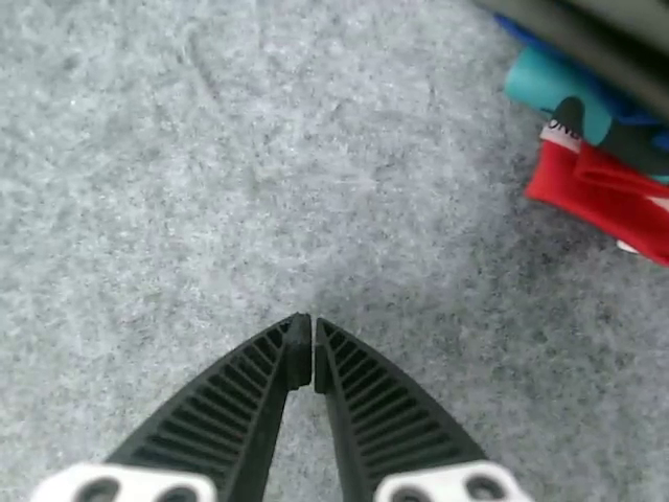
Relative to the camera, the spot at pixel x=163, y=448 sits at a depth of 8.3 centimeters.
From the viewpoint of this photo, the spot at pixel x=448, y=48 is 14.3 centimeters away.
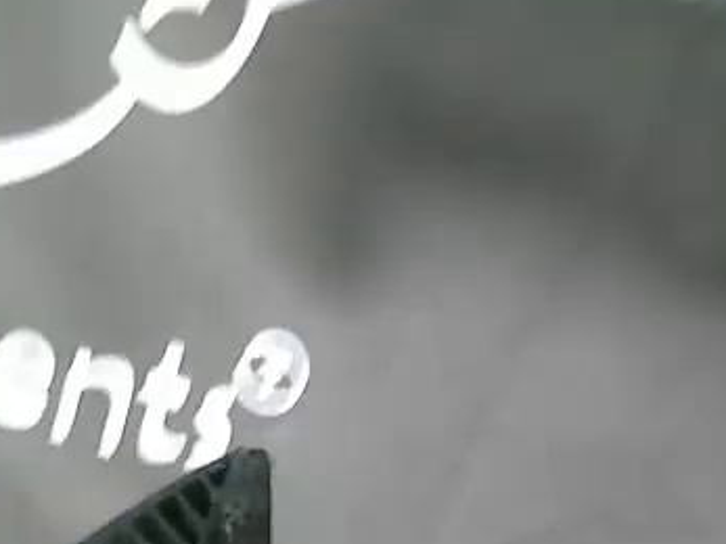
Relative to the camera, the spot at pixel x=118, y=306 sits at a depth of 18.5 centimeters.
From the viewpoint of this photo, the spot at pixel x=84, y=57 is 17.2 centimeters away.
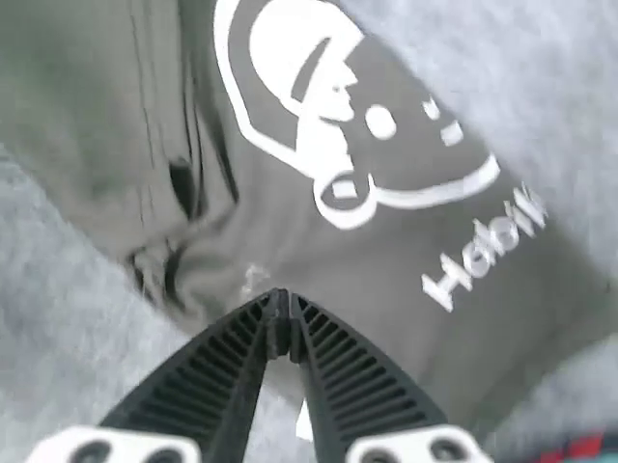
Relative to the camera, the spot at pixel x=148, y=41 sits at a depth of 18.4 centimeters.
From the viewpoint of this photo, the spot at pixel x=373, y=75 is 19.1 centimeters away.
